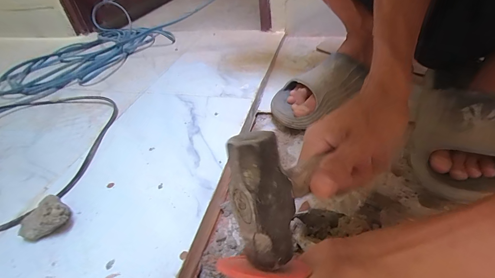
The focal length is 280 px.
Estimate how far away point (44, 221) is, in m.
0.321
